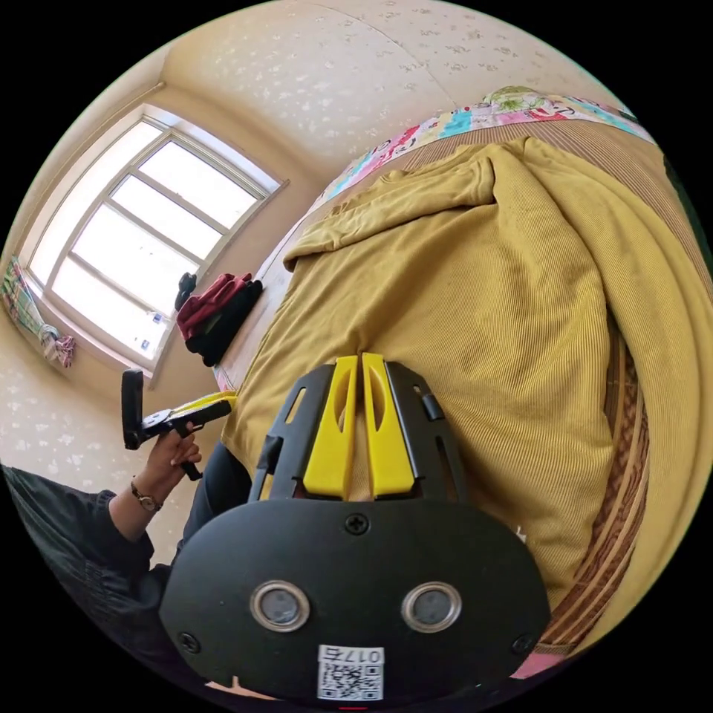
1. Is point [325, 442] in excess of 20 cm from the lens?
No
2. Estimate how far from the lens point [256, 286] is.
Approx. 69.5 cm
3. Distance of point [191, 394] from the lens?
Approx. 129.4 cm
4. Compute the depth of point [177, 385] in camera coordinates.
Approx. 122.5 cm
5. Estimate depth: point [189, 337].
Approx. 60.4 cm
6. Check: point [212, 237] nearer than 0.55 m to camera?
No
